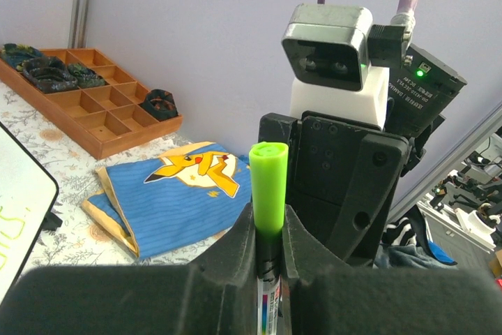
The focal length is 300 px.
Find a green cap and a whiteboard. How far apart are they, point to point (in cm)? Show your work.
Green cap: pixel (268, 153), depth ≈ 9.3 cm
Whiteboard: pixel (18, 188), depth ≈ 42.4 cm
Difference in the image plane ≈ 36.7 cm
Depth difference = 42.4 − 9.3 = 33.1 cm
Total distance = √(difference in the image plane² + depth difference²) = √(36.7² + 33.1²) = 49.4 cm
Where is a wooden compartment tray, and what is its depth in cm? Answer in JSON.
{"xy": [98, 114], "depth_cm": 68.3}
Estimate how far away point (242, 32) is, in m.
0.738
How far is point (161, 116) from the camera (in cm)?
77.1
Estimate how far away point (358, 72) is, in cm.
15.1
